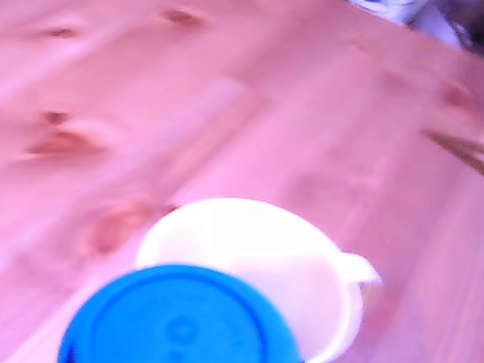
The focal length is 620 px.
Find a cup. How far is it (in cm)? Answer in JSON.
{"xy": [247, 239], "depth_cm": 27.4}
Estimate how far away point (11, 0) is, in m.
0.506
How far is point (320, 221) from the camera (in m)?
0.382
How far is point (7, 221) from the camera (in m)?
0.345
